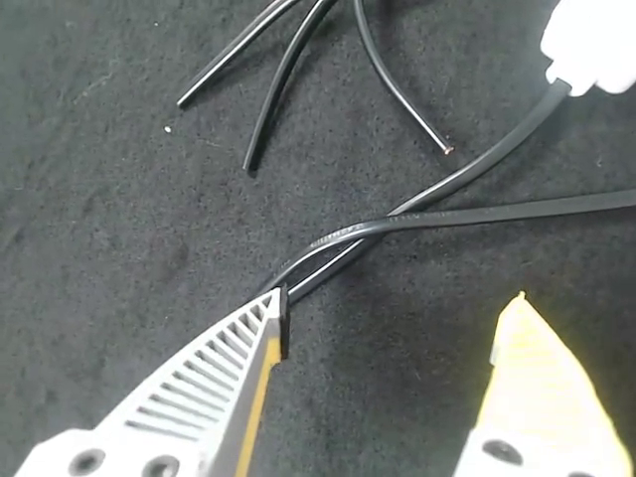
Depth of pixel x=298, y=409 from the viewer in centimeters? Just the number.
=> 14.0
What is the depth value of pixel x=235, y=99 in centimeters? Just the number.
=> 15.8
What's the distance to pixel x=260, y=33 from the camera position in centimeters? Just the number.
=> 15.6
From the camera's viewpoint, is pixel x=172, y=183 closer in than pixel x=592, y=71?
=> No.
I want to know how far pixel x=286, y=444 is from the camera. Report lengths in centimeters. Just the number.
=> 14.0
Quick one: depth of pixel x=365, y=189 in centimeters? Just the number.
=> 14.3
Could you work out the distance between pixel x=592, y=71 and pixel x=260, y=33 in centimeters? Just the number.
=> 10.2
